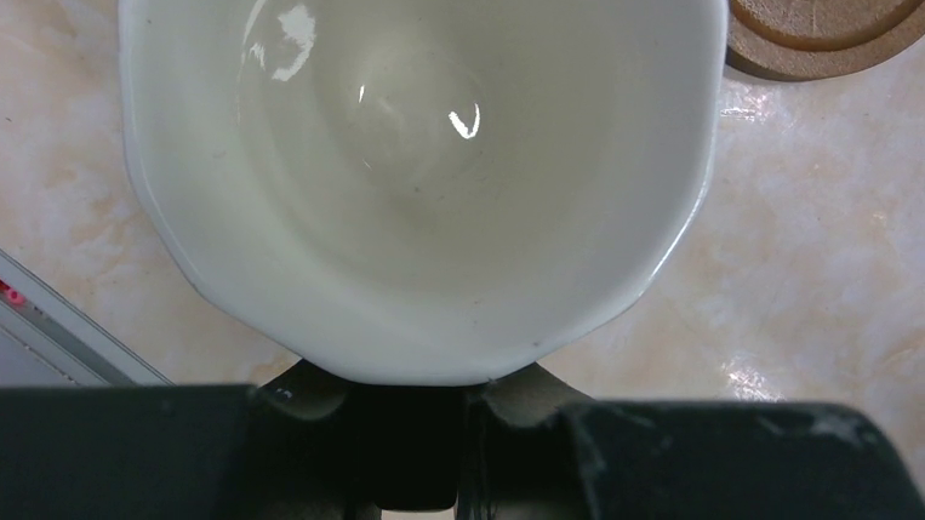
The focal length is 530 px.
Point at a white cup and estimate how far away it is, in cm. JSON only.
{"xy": [420, 107], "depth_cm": 11.5}
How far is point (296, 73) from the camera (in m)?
0.100
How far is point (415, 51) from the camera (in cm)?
11.2
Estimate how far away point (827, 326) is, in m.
0.211
